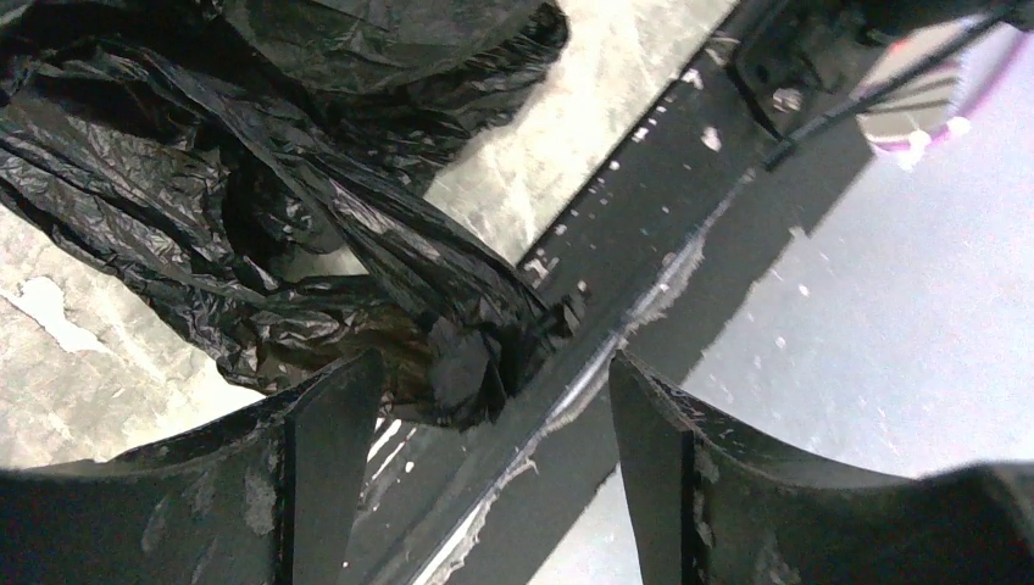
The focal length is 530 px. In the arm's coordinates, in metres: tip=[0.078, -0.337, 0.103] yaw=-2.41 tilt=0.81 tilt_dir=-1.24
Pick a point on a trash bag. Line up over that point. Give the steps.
Trash bag: pixel (203, 152)
Spot straight below the gripper: (424, 304)
Offset right in the image ≈ -0.075 m
Offset up in the image ≈ 0.056 m
Image right, in the arm's axes = (cos(yaw), sin(yaw)) = (cos(-2.41), sin(-2.41)) = (-0.744, -0.668)
Image up, in the arm's axes = (-sin(yaw), cos(yaw)) = (0.668, -0.744)
Move = offset right * image right + offset up * image up = -0.075 * (-0.744, -0.668) + 0.056 * (0.668, -0.744) = (0.093, 0.008) m
Goal = tip + move = (0.078, -0.337) + (0.093, 0.008) = (0.171, -0.329) m
Length of the move = sqrt(0.093^2 + 0.008^2) = 0.093 m
Lined up already (within 0.02 m)? 0.093 >= 0.02, so no
